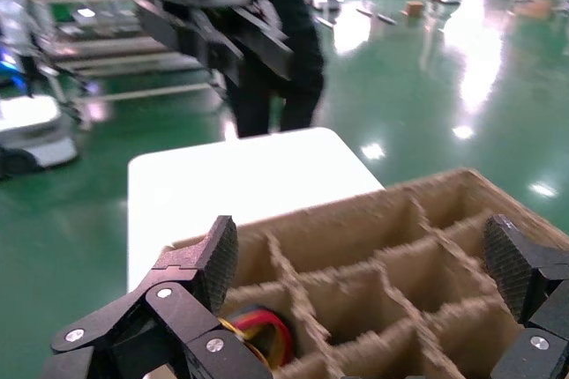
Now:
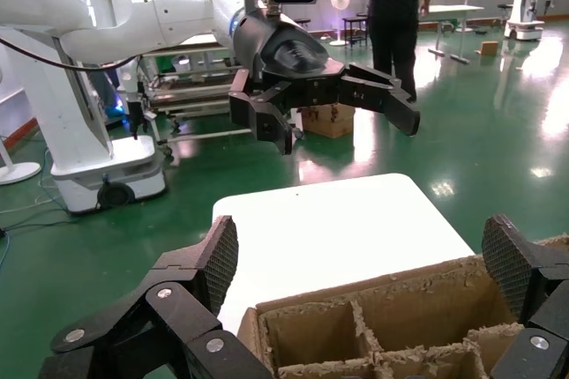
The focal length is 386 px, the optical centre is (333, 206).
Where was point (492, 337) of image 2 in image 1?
[398, 259]
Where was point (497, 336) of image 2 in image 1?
[403, 257]
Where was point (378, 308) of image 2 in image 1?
[295, 241]
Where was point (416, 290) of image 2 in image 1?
[331, 222]
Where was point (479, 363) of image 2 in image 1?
[386, 280]
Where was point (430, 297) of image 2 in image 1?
[344, 229]
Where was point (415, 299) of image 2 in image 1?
[331, 231]
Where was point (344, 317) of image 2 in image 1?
[262, 250]
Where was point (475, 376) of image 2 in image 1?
[382, 292]
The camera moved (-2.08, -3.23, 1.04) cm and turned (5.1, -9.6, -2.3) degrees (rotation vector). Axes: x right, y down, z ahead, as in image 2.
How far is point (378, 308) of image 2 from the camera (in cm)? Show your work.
Match in image 1: (295, 241)
Lens distortion: small
With the camera's turn undone = (295, 241) rotated by (-5.1, 9.6, 2.3) degrees = (358, 276)
Disparity in y = 276 - 308 = -32 px
Pixels from centre = 276 - 206 = 70 px
Depth = (focal length * move down - pixels from centre * move ahead) / disparity = (386 * (-3.23) - 70 * 1.04) / (-32) = (-1246.78 - 72.8) / (-32) = -1319.58 / (-32) = 41.2 cm
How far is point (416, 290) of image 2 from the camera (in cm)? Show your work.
Match in image 1: (331, 222)
Lens distortion: small
With the camera's turn undone = (331, 222) rotated by (-5.1, 9.6, 2.3) degrees = (395, 258)
Disparity in y = 258 - 290 = -32 px
Pixels from centre = 258 - 206 = 52 px
Depth = (focal length * move down - pixels from centre * move ahead) / disparity = (386 * (-3.23) - 52 * 1.04) / (-32) = (-1246.78 - 54.08) / (-32) = -1300.86 / (-32) = 40.7 cm
